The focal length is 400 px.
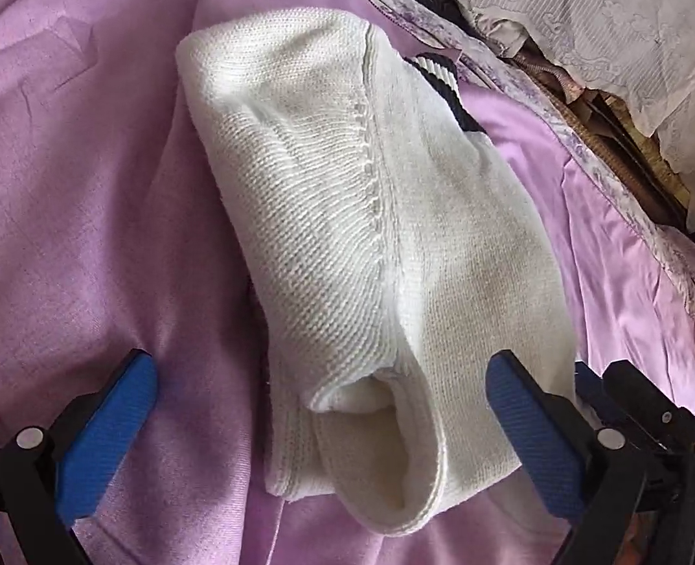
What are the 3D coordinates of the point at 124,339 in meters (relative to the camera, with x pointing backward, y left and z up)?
(-0.096, 0.060, -0.017)

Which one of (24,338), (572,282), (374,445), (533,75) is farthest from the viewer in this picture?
(533,75)

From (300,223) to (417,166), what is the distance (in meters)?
0.075

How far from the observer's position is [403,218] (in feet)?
0.457

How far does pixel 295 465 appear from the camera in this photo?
108mm

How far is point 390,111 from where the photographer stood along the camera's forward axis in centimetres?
16.5

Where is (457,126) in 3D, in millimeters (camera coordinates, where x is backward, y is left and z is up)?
(-201, -61, 84)

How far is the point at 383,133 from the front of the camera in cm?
15.6

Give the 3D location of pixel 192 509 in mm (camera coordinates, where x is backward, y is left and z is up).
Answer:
(-88, 39, -61)

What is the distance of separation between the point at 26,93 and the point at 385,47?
169mm

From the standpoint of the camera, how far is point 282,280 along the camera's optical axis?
100 millimetres

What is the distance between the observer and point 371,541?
0.112 meters

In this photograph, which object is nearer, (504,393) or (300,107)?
(504,393)

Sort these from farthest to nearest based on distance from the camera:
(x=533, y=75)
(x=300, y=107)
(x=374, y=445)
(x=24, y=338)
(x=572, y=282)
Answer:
(x=533, y=75) → (x=572, y=282) → (x=300, y=107) → (x=374, y=445) → (x=24, y=338)

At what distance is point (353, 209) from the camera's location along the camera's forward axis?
0.125 m

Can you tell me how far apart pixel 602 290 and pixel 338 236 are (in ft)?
1.132

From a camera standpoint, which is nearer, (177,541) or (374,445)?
(177,541)

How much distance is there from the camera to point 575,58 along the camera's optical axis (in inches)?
19.24

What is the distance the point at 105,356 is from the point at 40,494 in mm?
50

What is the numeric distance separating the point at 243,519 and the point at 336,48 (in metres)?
0.185

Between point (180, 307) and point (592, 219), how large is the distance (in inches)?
18.62

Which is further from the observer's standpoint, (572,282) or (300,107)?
(572,282)

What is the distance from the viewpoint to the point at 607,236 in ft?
1.409
